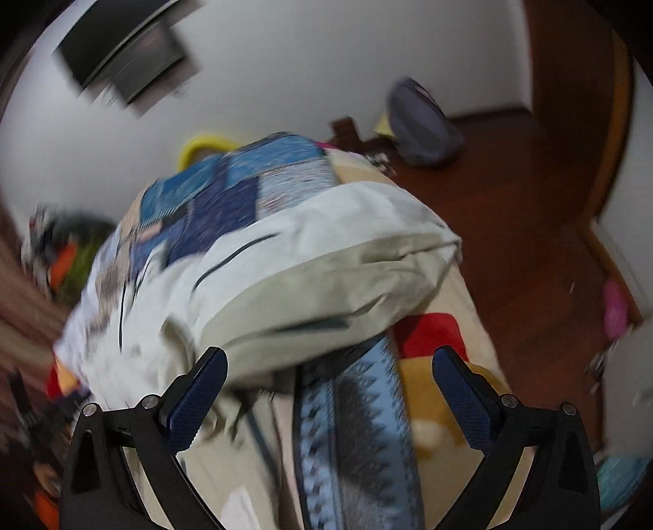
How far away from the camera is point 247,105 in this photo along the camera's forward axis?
3.270ft

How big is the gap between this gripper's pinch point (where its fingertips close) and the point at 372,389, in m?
0.09

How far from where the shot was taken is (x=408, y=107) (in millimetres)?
964

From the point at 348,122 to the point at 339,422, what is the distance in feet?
2.24

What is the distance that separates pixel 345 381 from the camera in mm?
196

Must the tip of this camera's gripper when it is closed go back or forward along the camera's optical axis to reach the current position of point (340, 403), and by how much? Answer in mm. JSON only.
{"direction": "forward", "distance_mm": 52}

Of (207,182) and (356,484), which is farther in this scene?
(207,182)

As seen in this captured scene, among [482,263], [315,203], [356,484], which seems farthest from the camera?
[482,263]

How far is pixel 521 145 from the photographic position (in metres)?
0.99

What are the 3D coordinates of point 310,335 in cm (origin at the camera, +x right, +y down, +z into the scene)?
(-1.3, 4.3, 17.1)

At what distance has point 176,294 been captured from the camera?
28.7 cm

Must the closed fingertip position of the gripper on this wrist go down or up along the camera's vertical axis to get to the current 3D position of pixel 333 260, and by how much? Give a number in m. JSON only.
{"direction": "up", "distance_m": 0.048}

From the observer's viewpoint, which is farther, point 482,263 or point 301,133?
point 301,133

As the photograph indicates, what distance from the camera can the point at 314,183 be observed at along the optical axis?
33.1 cm

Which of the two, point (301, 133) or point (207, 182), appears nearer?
point (207, 182)

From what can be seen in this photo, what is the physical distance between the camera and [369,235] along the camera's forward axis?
0.25m

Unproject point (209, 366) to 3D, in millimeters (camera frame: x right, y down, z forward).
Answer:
(-50, 39, 93)

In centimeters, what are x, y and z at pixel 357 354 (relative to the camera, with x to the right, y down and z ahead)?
(2.5, 7.0, 21.0)

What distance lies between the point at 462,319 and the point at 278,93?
1.26 m

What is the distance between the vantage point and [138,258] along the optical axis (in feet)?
1.58

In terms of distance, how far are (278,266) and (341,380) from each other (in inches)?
4.32

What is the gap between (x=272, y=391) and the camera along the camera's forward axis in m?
0.19

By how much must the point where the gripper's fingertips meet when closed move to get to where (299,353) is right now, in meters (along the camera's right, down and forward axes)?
(-0.021, 0.018, 0.038)

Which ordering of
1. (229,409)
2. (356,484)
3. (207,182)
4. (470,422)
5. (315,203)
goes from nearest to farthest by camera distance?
(470,422), (356,484), (229,409), (315,203), (207,182)

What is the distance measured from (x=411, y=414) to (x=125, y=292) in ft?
1.57

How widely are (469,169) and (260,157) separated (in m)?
1.04

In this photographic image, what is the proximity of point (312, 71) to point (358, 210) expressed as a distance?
1.12 meters
